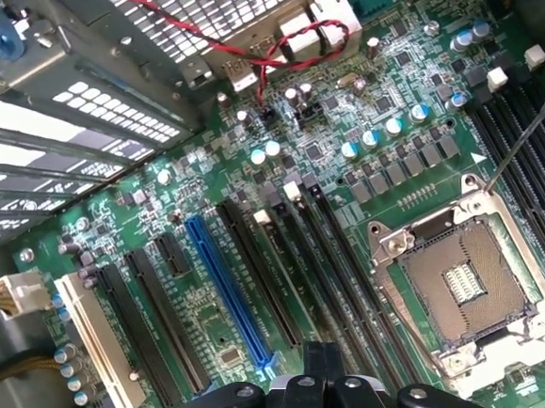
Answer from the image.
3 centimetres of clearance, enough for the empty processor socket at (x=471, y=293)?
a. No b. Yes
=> a
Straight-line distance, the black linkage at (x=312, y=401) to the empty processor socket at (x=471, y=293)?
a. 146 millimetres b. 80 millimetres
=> a
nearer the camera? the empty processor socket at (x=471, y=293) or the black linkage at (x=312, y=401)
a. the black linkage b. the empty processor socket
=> a
